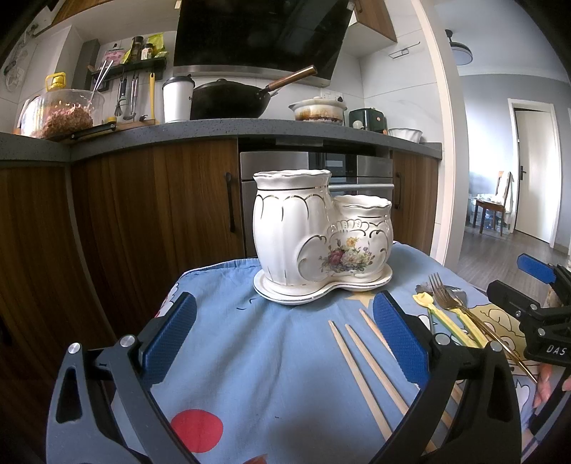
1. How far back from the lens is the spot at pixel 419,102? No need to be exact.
90cm
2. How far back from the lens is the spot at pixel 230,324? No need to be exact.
21cm
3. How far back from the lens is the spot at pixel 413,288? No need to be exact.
26cm
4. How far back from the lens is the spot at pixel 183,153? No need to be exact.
47cm
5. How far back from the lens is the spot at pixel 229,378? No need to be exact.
14cm
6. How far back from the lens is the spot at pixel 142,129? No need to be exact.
38cm
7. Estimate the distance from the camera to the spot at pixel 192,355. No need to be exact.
16cm
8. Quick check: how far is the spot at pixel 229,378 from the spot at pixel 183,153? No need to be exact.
49cm
